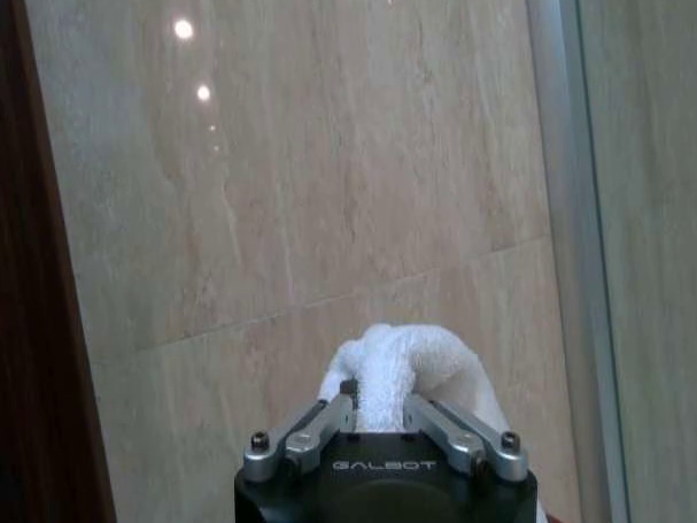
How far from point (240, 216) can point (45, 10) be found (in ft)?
0.678

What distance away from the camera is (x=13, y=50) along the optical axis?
0.972 ft

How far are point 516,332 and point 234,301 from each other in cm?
31.2

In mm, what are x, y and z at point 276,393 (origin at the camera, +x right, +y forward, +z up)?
(-72, 368, -98)

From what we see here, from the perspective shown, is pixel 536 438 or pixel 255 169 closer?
pixel 255 169

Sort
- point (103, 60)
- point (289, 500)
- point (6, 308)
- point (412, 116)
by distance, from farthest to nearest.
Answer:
point (412, 116) → point (103, 60) → point (6, 308) → point (289, 500)

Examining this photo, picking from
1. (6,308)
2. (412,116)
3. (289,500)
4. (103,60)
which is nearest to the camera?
(289,500)

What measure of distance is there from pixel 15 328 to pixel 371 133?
13.23 inches

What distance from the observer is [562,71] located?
406 mm

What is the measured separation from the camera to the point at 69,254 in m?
0.321

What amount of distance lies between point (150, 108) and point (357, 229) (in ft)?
0.696

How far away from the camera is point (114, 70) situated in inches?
13.30

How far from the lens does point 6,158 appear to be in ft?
0.967

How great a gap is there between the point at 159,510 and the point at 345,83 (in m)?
0.359

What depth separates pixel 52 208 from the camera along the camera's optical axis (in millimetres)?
308

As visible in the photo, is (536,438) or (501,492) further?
(536,438)

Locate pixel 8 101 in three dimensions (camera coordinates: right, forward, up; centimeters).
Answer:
(-26.7, 29.5, 9.4)

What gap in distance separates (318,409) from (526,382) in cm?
35.0

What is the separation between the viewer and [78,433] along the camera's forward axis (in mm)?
312

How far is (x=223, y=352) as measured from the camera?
357 millimetres

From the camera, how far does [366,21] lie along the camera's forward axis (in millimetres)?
391

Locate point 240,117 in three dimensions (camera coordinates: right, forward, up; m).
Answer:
(-0.105, 0.362, 0.104)

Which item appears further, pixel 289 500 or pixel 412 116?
pixel 412 116
